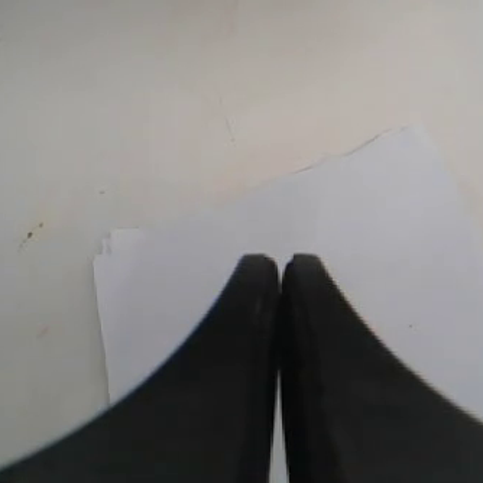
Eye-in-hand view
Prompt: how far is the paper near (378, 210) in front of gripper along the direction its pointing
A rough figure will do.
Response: About 28 centimeters, forward only.

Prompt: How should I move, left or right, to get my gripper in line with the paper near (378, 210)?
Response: I'm going with right.

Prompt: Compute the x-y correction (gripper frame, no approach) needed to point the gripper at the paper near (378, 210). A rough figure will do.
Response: You'd move 7 centimeters to the right and 11 centimeters down.

